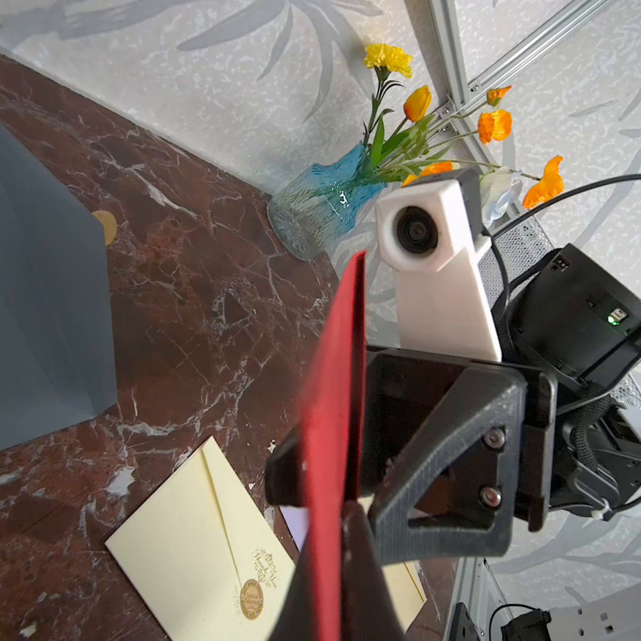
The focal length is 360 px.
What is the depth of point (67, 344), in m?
0.25
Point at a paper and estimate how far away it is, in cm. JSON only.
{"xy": [407, 593], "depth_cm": 45.9}
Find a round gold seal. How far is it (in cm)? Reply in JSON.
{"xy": [250, 597], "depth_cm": 28.3}
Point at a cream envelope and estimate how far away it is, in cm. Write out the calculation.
Location: (200, 555)
Endpoints: (144, 601), (264, 520)
Size in the image = √((264 − 144)² + (601 − 520)²) = 145 px
Actual size ≈ 11.0 cm
Depth = focal length × actual size / size in the image = 360 × 11.0 / 145 = 27.3 cm
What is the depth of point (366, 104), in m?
0.67
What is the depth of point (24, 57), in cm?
36.4
